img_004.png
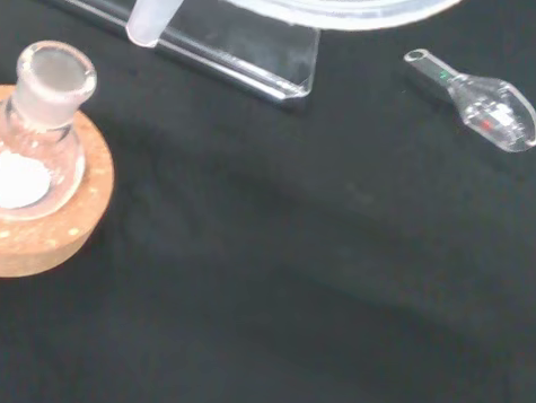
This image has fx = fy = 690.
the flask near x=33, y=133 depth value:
9.9in.
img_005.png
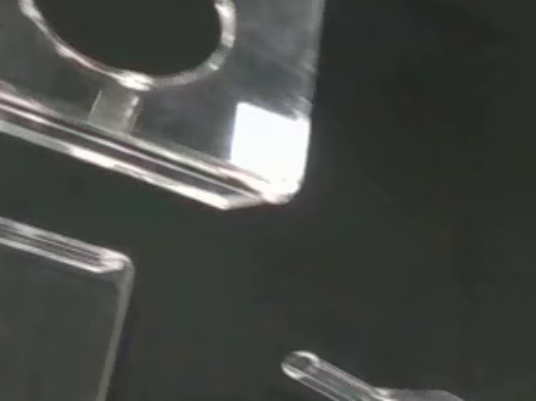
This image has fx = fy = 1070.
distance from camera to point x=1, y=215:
16.1in.
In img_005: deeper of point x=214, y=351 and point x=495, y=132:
Point x=495, y=132.
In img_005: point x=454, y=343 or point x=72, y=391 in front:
Point x=72, y=391.
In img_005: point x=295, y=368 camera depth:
16.5in.
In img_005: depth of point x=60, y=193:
16.6in.
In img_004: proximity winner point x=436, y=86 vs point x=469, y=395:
Point x=469, y=395.
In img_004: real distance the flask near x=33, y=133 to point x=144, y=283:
3.8in.
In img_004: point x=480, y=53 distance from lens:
20.4in.
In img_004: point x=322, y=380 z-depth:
13.3in.
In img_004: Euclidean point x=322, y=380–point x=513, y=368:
5.0in.
